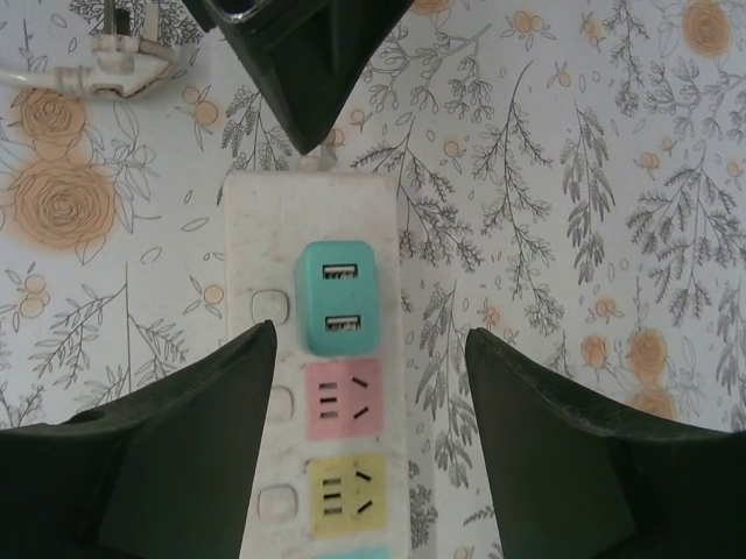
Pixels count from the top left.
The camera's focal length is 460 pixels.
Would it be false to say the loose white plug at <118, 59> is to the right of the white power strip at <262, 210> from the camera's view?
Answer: yes
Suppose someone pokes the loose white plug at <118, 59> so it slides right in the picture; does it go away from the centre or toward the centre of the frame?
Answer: toward the centre
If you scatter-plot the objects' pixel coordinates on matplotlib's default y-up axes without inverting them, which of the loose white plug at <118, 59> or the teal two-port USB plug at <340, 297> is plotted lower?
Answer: the loose white plug
